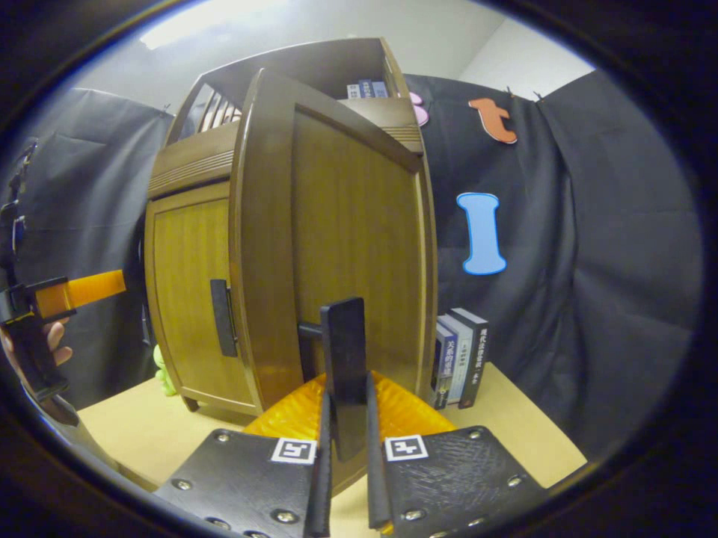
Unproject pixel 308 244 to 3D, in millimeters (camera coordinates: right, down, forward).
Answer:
(-36, -20, 167)

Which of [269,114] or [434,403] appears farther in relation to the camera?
[434,403]

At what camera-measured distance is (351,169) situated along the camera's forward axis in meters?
0.21

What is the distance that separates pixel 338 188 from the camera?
19.5cm

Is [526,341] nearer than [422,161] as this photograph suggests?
No

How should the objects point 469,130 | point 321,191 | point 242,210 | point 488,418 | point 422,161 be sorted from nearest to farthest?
1. point 242,210
2. point 321,191
3. point 422,161
4. point 488,418
5. point 469,130

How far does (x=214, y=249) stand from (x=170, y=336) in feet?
0.79

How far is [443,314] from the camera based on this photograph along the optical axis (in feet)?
2.39

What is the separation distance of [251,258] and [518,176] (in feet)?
2.99

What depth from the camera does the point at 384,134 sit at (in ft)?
0.81

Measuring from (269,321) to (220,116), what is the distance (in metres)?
0.85

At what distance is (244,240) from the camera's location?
122 millimetres

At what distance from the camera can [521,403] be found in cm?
42.6

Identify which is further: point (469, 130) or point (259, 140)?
point (469, 130)

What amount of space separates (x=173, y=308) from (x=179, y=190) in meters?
0.26

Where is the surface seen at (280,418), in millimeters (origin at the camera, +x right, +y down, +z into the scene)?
(-35, 78, 85)

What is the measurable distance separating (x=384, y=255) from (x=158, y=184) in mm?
459

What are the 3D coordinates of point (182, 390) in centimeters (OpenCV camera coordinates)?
(-40.7, 32.0, 37.2)

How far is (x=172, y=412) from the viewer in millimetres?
365

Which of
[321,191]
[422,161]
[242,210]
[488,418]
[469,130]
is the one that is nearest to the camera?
[242,210]

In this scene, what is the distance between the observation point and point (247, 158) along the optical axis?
4.59 inches

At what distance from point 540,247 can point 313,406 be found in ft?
2.85

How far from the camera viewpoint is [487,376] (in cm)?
61.6
